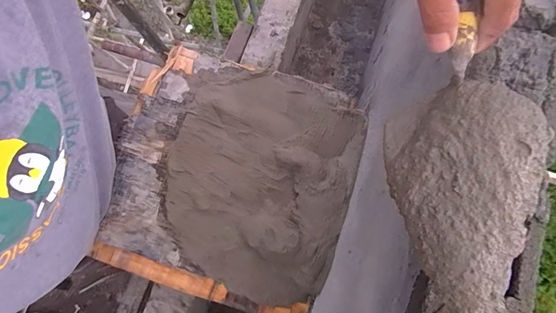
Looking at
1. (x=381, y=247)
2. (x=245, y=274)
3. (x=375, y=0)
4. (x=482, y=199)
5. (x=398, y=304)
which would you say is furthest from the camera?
(x=375, y=0)

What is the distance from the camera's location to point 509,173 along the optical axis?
0.250 metres

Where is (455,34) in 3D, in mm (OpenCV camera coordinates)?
(130, -90, 260)

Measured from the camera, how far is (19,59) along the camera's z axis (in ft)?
0.792

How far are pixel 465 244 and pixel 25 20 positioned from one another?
340mm

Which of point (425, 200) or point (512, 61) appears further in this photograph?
point (512, 61)

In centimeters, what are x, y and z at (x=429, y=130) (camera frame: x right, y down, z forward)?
(12.3, -2.1, 28.8)

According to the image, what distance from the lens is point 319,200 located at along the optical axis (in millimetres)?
701

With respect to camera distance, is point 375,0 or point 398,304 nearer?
point 398,304

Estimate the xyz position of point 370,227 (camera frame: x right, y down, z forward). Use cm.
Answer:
(13.7, 10.5, 52.1)

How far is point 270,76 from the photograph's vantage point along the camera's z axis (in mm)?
767

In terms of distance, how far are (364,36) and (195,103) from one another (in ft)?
2.181

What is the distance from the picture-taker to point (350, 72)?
3.639ft

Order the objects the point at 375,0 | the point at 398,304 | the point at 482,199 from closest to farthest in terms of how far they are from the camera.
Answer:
the point at 482,199, the point at 398,304, the point at 375,0

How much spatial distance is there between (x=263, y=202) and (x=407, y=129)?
0.444m

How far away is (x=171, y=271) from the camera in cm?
67.1

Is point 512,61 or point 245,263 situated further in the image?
point 245,263

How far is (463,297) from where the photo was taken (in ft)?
0.802

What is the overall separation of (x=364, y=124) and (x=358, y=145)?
0.171 feet

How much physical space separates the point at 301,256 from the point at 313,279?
5.3 cm

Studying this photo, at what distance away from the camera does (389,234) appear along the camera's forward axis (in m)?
0.440

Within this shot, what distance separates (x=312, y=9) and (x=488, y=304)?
1.084m

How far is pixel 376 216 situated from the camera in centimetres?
51.2
